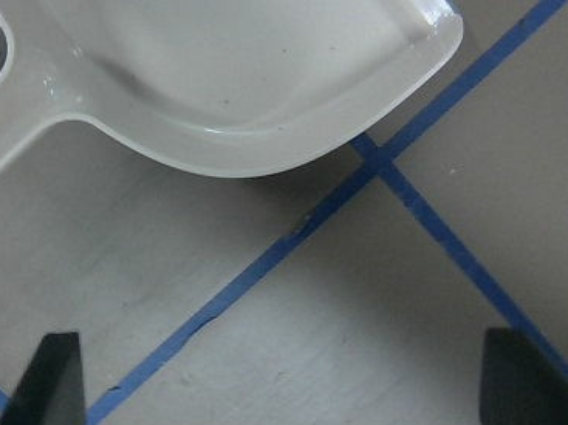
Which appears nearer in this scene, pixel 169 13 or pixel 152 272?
pixel 169 13

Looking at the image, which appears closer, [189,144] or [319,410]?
[189,144]

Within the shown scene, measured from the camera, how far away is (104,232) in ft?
1.208

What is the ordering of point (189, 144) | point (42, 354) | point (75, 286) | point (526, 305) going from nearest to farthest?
point (42, 354) < point (189, 144) < point (75, 286) < point (526, 305)

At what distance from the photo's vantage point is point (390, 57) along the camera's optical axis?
0.355 meters

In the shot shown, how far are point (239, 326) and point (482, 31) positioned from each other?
198 mm

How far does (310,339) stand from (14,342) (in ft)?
0.516

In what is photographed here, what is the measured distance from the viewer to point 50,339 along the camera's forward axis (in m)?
0.138

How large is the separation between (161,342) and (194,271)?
1.66 inches

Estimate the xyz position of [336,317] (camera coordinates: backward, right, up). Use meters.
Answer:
(-0.392, 0.028, -0.057)

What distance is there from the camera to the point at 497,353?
0.474 feet

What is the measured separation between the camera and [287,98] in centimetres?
35.2

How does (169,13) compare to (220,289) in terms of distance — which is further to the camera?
(220,289)

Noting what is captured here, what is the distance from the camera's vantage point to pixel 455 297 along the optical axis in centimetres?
40.3

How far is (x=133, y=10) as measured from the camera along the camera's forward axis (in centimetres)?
33.6

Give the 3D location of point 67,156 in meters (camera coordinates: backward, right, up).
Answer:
(-0.362, -0.112, 0.029)

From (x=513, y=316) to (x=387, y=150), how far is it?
0.113 metres

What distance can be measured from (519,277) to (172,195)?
191 mm

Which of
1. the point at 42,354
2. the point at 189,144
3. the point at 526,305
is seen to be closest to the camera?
the point at 42,354

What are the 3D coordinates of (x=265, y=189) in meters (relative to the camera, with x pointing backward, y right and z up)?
(-0.377, -0.010, 0.012)

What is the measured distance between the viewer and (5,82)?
31.5 centimetres

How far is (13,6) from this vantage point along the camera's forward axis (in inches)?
12.31

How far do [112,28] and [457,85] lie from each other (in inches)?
6.95
